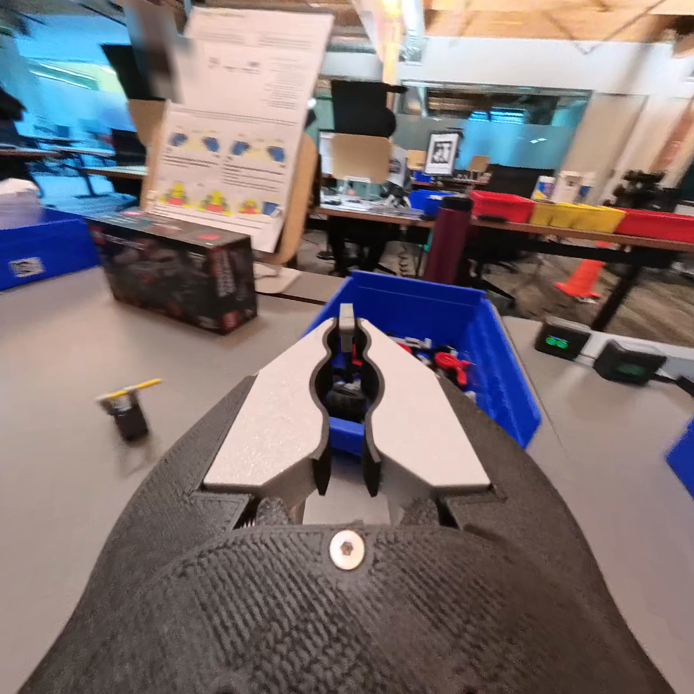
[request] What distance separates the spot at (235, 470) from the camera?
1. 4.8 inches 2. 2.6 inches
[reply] 2. 2.6 inches
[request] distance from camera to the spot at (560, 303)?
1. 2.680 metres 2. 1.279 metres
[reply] 1. 2.680 metres
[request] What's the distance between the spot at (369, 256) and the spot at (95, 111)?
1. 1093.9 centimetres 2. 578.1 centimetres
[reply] 2. 578.1 centimetres
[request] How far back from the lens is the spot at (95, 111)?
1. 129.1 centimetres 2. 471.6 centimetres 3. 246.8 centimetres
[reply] 2. 471.6 centimetres
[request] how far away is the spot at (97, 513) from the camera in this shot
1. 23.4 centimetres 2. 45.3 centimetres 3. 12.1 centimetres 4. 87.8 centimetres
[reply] 1. 23.4 centimetres
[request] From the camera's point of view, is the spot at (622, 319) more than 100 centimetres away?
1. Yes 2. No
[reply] 1. Yes
